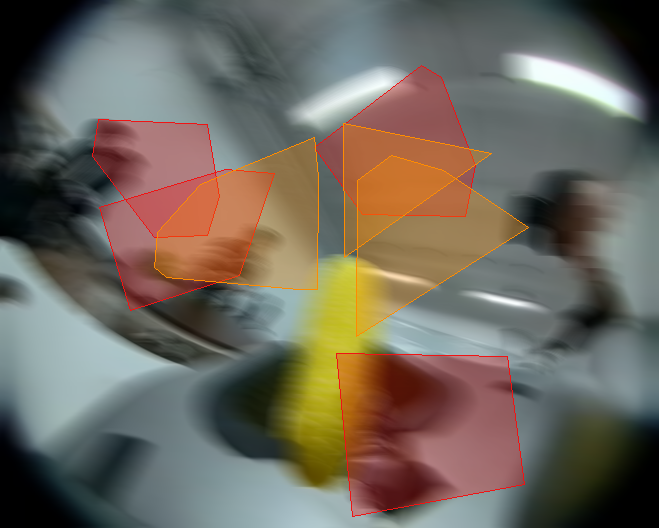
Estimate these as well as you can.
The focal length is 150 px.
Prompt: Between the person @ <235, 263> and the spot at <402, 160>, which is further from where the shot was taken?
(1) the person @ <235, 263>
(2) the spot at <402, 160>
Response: 2

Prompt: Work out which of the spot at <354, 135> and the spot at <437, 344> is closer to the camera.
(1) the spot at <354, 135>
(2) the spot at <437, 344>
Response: 1

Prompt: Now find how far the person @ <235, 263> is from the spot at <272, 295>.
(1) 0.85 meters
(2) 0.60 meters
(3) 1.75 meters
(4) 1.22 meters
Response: 3

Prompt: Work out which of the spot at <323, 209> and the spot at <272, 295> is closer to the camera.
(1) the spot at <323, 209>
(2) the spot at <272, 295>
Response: 2

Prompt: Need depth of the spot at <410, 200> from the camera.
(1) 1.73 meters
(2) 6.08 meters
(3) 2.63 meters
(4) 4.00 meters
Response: 3

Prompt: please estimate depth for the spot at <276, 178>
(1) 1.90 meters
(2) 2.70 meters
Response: 2

